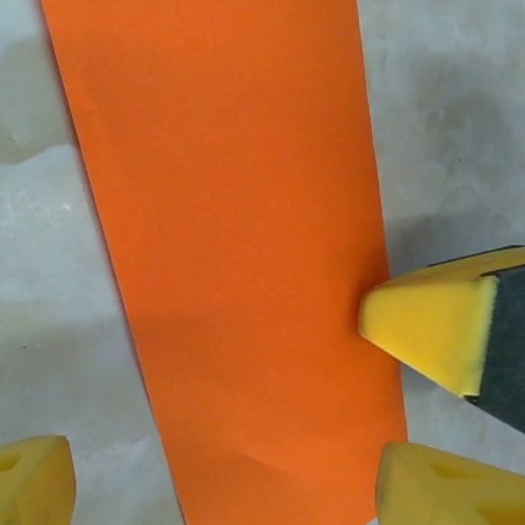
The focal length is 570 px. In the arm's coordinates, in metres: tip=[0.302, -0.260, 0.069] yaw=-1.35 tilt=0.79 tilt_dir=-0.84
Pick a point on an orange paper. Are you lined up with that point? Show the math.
Orange paper: pixel (206, 41)
Going straight down, the gripper lands at: (75, 387)
Offset right in the picture ~ 0.037 m
Offset up in the picture ~ 0.086 m
Picture right, in the arm's axes = (cos(yaw), sin(yaw)) = (cos(-1.35), sin(-1.35)) = (0.219, -0.976)
Picture up, in the arm's axes = (-sin(yaw), cos(yaw)) = (0.976, 0.219)
Move = offset right * picture right + offset up * picture up = 0.037 * (0.219, -0.976) + 0.086 * (0.976, 0.219) = (0.092, -0.017) m
New position = tip + move = (0.302, -0.260) + (0.092, -0.017) = (0.394, -0.277) m
Length of the move = sqrt(0.092**2 + (-0.017)**2) = 0.094 m
Lined up (within 0.02 m)? 0.094 >= 0.02, so no
